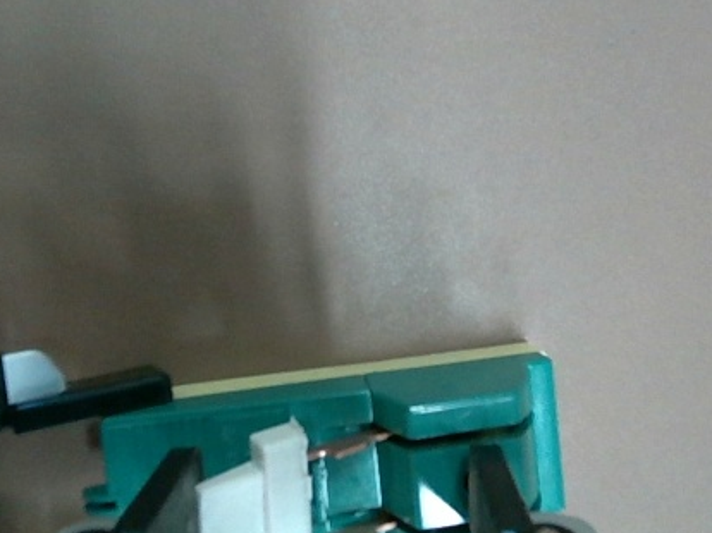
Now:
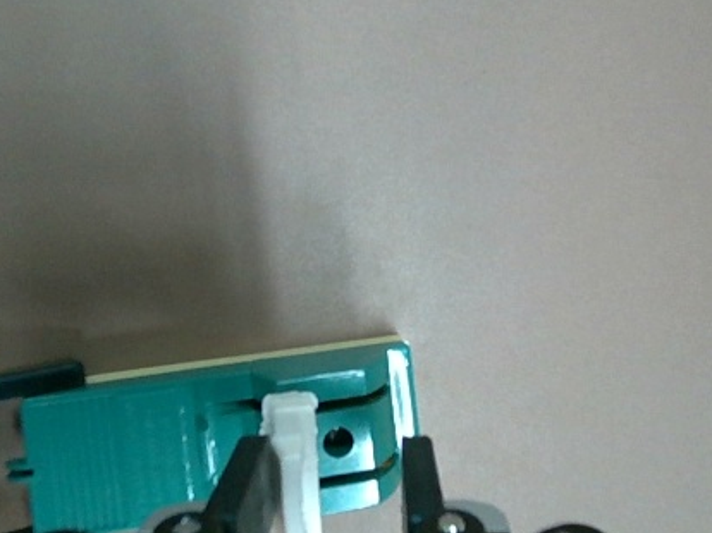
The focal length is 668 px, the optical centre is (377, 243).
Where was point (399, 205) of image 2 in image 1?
[531, 189]
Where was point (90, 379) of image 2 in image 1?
[179, 392]
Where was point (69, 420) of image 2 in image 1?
[157, 445]
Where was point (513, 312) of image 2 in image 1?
[661, 316]
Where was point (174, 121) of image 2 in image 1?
[271, 89]
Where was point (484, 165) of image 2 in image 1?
[630, 143]
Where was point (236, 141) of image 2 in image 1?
[343, 113]
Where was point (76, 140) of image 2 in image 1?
[158, 111]
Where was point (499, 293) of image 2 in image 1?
[645, 294]
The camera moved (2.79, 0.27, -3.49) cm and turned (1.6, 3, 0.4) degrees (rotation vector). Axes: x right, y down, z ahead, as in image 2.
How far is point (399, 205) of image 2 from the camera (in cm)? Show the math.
Same point in image 1: (531, 189)
Lens distortion: small
Corrected for the turn = (531, 189) rotated by (-1.6, -3, -0.4) degrees = (494, 207)
Shift in x = 494 - 399 = 95 px
Pixels from centre = 494 - 377 = 117 px
Depth = (focal length × move right - pixels from centre × move ahead) / shift = (668 × 2.79 - 117 × (-3.49)) / 95 = (1863.72 - (-408.33)) / 95 = 2272.05 / 95 = 23.9 cm
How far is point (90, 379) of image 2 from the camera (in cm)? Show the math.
Same point in image 1: (179, 392)
Lens distortion: small
Corrected for the turn = (179, 392) rotated by (-1.6, -3, -0.4) degrees = (140, 416)
Shift in x = 140 - 90 = 50 px
Pixels from centre = 140 - 377 = -237 px
Depth = (focal length × move right - pixels from centre × move ahead) / shift = (668 × 2.79 - (-237) × (-3.49)) / 50 = (1863.72 - 827.13) / 50 = 1036.59 / 50 = 20.7 cm
